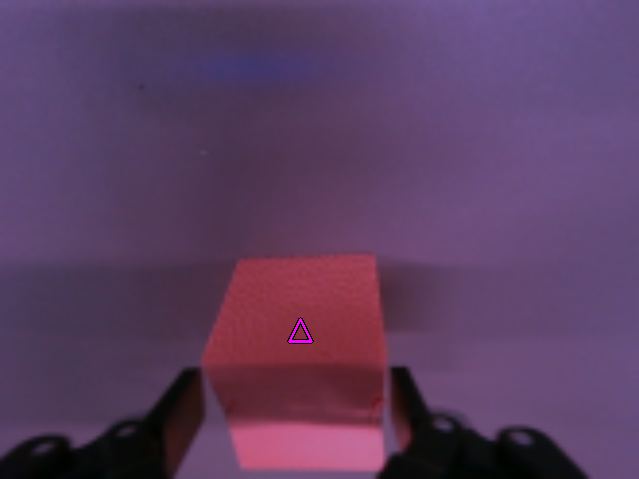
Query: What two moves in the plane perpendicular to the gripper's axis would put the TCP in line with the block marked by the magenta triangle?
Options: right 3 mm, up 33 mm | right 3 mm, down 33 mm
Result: right 3 mm, up 33 mm
